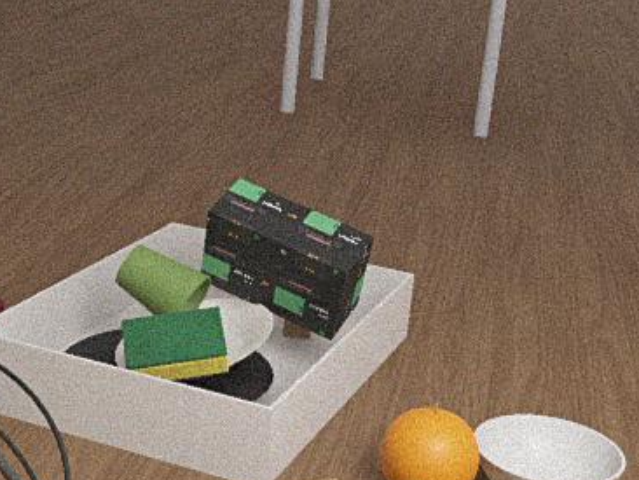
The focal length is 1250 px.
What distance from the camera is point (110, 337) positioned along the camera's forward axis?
4.194ft

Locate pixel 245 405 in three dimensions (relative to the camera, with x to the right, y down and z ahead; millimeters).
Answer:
(-62, 138, 1039)

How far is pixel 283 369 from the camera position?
4.223ft

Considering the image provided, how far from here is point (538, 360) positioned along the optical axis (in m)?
1.38

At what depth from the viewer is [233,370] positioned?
4.102 feet

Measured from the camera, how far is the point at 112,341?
127.5 centimetres

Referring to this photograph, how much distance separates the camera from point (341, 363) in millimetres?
1192

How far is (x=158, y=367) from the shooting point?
3.769 ft

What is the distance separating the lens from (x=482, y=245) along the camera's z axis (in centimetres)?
176.5

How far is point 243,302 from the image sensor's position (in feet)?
4.25
